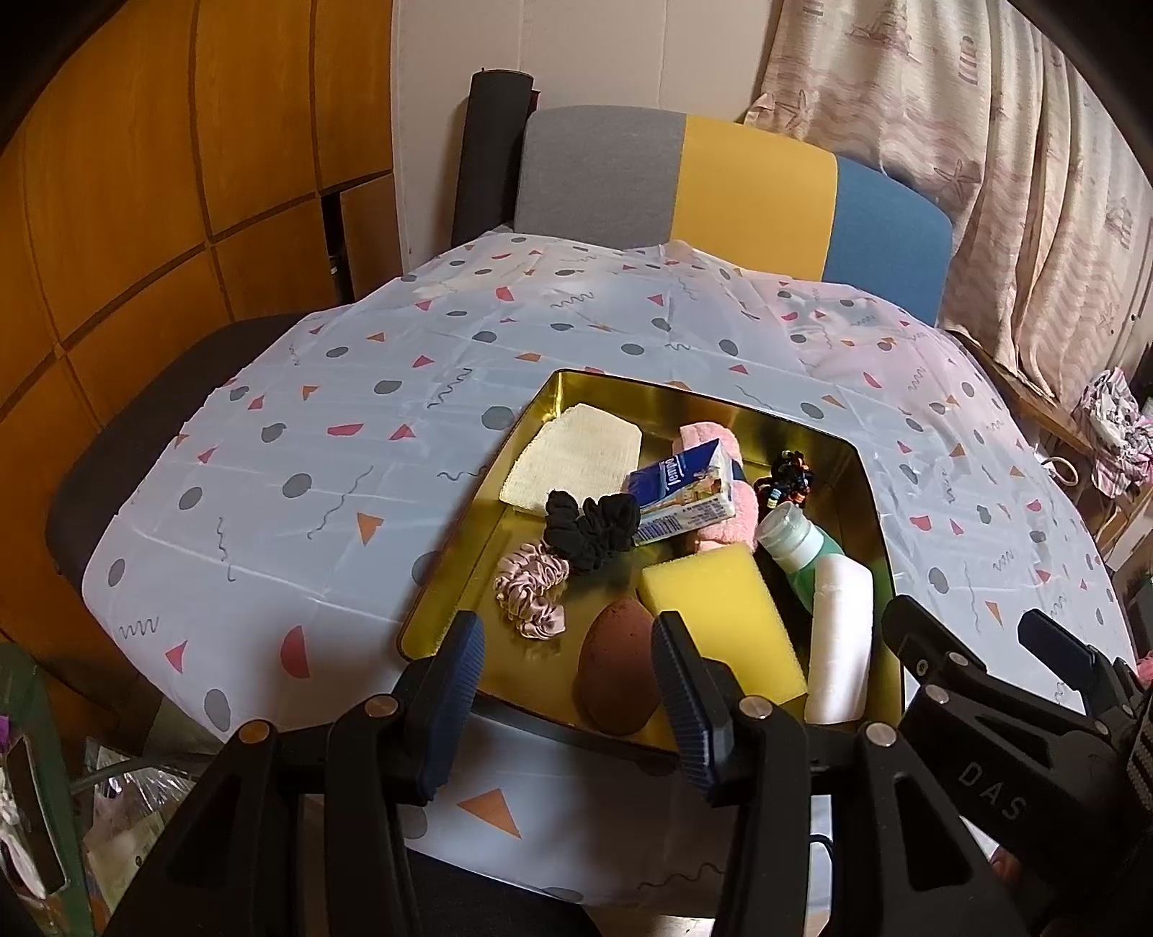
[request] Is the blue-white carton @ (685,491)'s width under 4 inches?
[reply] yes
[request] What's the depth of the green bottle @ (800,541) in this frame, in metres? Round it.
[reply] 0.25 metres
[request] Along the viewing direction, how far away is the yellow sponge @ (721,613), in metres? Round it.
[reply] 0.23 metres
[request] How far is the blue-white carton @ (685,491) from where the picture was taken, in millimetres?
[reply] 271 millimetres
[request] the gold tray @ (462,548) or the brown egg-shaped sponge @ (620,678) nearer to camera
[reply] the brown egg-shaped sponge
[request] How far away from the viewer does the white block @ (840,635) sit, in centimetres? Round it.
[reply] 20 centimetres
